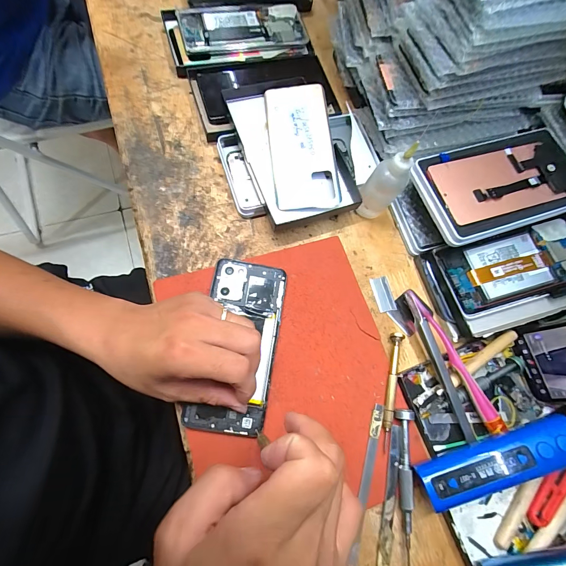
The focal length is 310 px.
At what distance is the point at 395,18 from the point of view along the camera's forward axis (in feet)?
1.029

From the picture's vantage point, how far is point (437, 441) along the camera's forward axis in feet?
0.981

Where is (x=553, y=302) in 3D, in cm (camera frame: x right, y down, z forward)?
(28.7, 2.0, 33.2)

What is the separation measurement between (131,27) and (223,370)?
1.473 ft

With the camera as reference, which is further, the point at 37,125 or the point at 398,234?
the point at 37,125

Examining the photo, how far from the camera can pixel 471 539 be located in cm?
28.0

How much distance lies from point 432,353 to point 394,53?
0.309m

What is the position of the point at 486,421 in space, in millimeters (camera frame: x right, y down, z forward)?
(188, 128, 290)

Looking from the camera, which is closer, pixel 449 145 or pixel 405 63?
pixel 405 63

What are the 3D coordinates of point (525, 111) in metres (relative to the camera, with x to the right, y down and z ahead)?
(0.285, -0.202, 0.369)

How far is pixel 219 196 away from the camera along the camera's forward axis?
353mm

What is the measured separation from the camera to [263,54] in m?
0.401

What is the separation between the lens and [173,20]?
1.300 ft

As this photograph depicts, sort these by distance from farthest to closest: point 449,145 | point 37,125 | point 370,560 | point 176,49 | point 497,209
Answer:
point 37,125 → point 176,49 → point 449,145 → point 497,209 → point 370,560

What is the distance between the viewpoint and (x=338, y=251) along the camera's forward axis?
0.350m

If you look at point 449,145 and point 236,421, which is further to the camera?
point 449,145

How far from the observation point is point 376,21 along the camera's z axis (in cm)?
32.9

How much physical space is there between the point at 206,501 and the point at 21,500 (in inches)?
7.19

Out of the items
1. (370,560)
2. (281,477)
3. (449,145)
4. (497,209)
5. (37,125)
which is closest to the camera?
(281,477)

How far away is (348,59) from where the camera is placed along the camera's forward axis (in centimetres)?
35.5

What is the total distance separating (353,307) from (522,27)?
10.62 inches

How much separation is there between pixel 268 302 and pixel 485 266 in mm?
233

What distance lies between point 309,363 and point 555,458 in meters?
0.205
